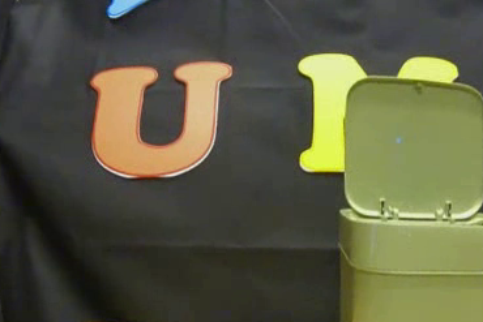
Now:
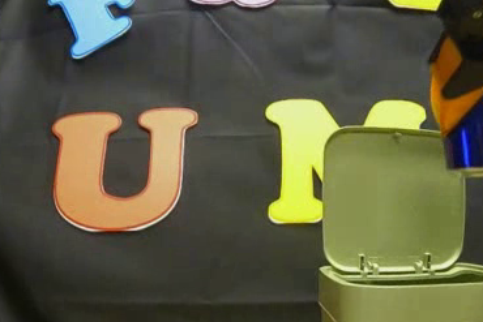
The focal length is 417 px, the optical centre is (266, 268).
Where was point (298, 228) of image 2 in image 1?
[328, 177]
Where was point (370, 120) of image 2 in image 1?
[400, 74]
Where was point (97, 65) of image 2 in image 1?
[133, 24]
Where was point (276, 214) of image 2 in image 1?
[307, 163]
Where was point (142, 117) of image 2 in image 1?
[178, 71]
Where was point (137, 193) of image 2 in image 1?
[172, 142]
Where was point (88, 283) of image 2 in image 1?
[123, 229]
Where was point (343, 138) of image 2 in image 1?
[365, 88]
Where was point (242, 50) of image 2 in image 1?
[274, 7]
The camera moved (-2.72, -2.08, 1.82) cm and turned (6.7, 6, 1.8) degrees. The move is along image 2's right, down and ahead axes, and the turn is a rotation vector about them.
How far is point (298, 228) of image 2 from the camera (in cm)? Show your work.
Match in image 1: (328, 177)
Lens distortion: too large to triangulate
Depth ≈ 78.7 cm
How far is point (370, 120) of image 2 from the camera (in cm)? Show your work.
Match in image 1: (400, 74)
Lens distortion: too large to triangulate
Depth ≈ 78.9 cm
